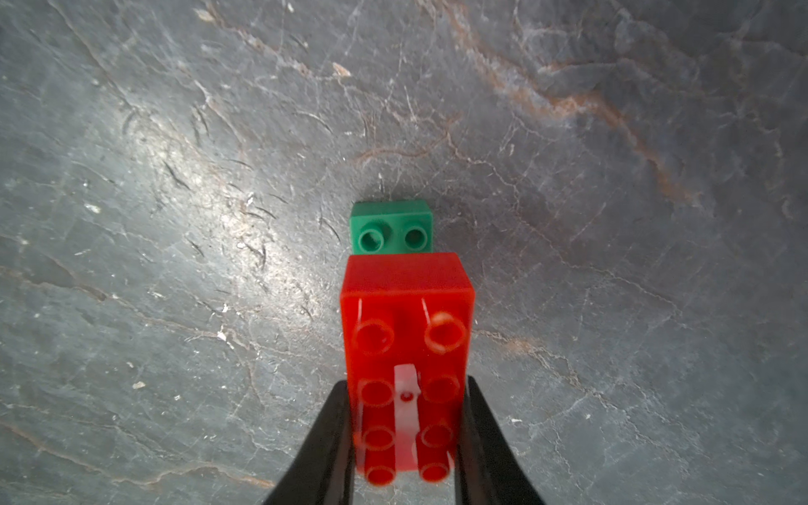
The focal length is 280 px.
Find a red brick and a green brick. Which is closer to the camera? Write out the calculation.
Red brick: at (406, 306), depth ≈ 7.0 cm
Green brick: at (391, 227), depth ≈ 10.8 cm
Depths: 7.0 < 10.8
Closer to the camera: red brick
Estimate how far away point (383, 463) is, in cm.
8.2
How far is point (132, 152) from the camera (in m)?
0.110
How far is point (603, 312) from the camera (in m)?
0.154
